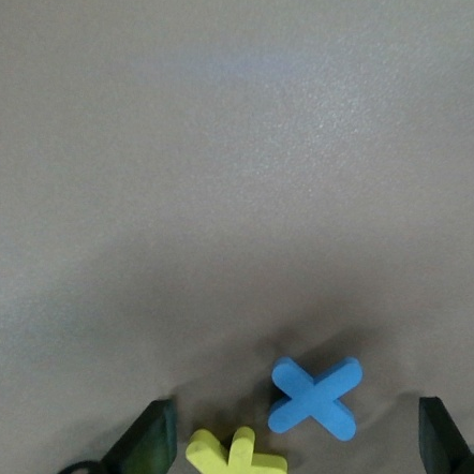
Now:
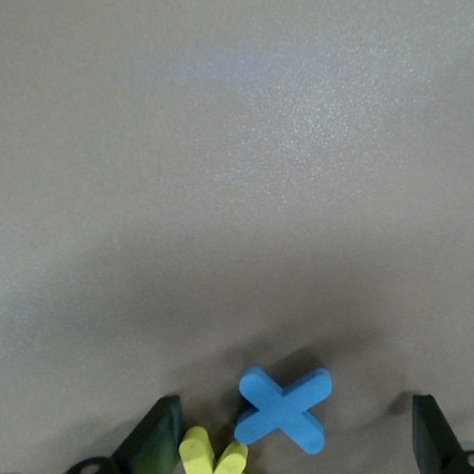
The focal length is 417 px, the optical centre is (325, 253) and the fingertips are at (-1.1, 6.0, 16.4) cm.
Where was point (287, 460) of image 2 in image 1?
[319, 448]
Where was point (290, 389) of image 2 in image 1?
[321, 379]
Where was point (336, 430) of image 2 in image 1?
[366, 417]
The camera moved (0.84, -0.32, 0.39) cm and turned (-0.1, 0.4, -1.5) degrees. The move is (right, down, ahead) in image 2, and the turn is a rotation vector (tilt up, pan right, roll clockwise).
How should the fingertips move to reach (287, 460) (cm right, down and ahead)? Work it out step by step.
Match in image 1: (319, 448)
Lens distortion: small
Corrected for the turn = (319, 448) rotated by (0.1, -0.4, 1.5) degrees = (311, 447)
Shift in x = 311 - 287 = 24 px
Pixels from centre = 311 - 325 = -14 px
Depth = (focal length * move right - pixels from centre * move ahead) / shift = (417 * 0.84 - (-14) * 0.39) / 24 = (350.28 - (-5.46)) / 24 = 355.74 / 24 = 14.8 cm
Right of the camera = (x - centre x) * depth / focal length = (287 - 325) * 14.8 / 417 = -1.3 cm
Down from the camera = (y - centre y) * depth / focal length = (460 - 253) * 14.8 / 417 = 7.3 cm
Offset = (right, down, depth) - fingertips = (-1.3, 7.3, 14.8) - (-1.1, 6.0, 16.4) = (-0.2, 1.3, -1.6) cm
Would the fingertips close on that exact spot? maybe
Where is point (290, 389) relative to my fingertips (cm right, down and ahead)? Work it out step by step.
Match in image 1: (321, 379)
Lens distortion: small
Corrected for the turn = (321, 379) rotated by (0.1, -0.4, 1.5) degrees = (315, 378)
Shift in x = 315 - 290 = 25 px
Pixels from centre = 315 - 325 = -10 px
Depth = (focal length * move right - pixels from centre * move ahead) / shift = (417 * 0.84 - (-10) * 0.39) / 25 = (350.28 - (-3.9)) / 25 = 354.18 / 25 = 14.2 cm
Right of the camera = (x - centre x) * depth / focal length = (290 - 325) * 14.2 / 417 = -1.2 cm
Down from the camera = (y - centre y) * depth / focal length = (389 - 253) * 14.2 / 417 = 4.6 cm
Offset = (right, down, depth) - fingertips = (-1.2, 4.6, 14.2) - (-1.1, 6.0, 16.4) = (-0.1, -1.4, -2.2) cm
Would the fingertips close on that exact spot? maybe
